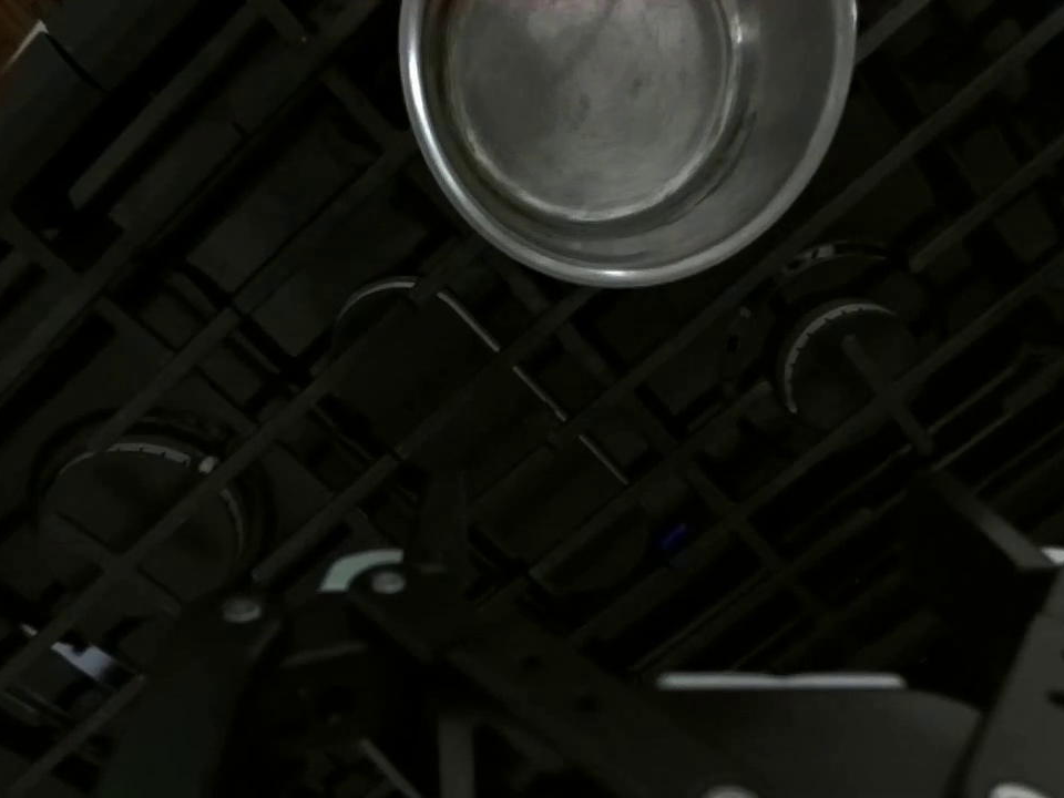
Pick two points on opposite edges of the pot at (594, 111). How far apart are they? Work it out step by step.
Actual span ≈ 14.7 cm
Edges: (419, 144), (829, 144)
Span in pixels = 829 - 419 = 410 px
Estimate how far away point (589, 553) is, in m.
0.484
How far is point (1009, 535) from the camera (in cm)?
12.8
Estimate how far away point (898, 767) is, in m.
0.083
